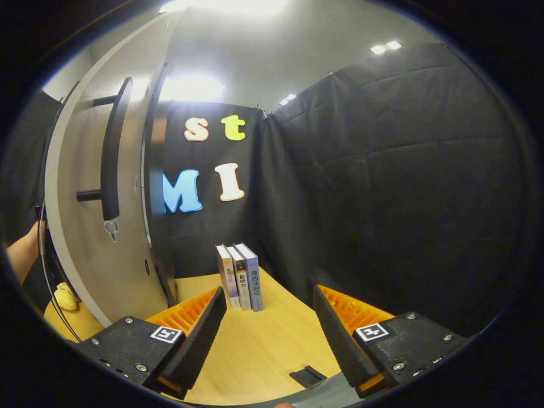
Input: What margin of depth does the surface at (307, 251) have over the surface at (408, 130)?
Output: 171 millimeters
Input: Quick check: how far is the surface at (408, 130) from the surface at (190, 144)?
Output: 401 millimeters
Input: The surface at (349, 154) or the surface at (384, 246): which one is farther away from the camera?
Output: The surface at (349, 154)
